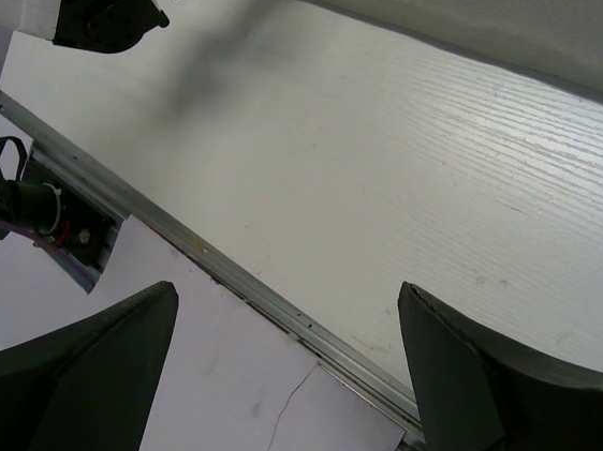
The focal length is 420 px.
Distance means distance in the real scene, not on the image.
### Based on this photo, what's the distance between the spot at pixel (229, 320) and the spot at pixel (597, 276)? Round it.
30 cm

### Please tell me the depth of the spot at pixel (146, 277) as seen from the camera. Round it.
47 cm

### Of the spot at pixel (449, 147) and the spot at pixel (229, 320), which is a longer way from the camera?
the spot at pixel (229, 320)

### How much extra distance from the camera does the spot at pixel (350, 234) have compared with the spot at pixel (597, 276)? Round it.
9 cm

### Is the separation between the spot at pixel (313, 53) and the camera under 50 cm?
yes

